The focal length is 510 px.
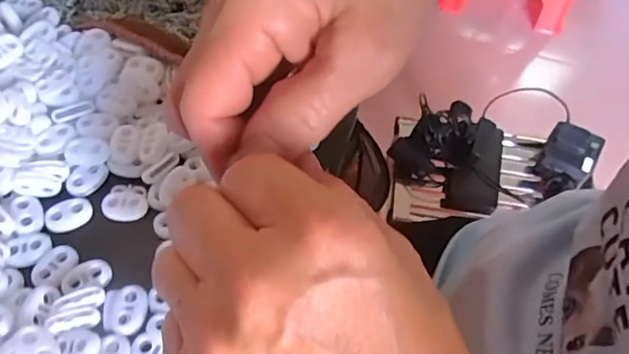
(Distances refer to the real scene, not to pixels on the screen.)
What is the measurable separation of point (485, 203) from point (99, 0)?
0.603 m

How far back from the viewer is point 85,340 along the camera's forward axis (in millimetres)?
209

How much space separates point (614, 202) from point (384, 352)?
170 millimetres

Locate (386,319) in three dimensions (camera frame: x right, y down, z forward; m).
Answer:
(0.019, 0.038, 0.137)

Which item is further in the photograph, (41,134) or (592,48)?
(592,48)

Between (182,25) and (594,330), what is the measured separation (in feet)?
0.918

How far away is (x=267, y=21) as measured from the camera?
164mm

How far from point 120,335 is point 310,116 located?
131mm

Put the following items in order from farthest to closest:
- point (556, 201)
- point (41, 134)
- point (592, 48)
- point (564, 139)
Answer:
point (592, 48) > point (564, 139) > point (556, 201) > point (41, 134)

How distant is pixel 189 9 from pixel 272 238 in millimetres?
240

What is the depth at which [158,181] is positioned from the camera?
0.836ft

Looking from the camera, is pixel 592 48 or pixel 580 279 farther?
pixel 592 48

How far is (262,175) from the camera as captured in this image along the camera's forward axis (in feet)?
0.520

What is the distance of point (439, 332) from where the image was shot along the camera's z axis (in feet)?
0.491

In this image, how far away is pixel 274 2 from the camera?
0.535 feet

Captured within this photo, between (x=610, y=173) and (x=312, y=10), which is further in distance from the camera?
(x=610, y=173)

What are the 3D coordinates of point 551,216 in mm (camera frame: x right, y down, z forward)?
(161, 27, 357)

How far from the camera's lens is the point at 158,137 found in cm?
26.3

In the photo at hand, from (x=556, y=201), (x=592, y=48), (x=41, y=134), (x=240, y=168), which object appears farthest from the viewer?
(x=592, y=48)

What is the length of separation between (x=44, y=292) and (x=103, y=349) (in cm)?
3.9

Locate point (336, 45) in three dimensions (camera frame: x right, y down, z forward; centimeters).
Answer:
(0.7, -4.2, 16.7)

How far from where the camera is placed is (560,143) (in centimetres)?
79.1

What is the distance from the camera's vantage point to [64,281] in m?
0.227
